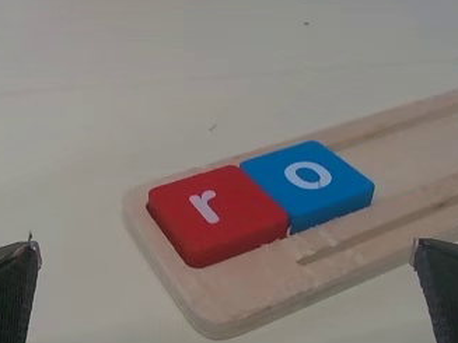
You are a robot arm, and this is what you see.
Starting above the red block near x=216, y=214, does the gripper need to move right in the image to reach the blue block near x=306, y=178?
yes
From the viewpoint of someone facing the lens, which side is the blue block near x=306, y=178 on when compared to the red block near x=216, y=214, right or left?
left
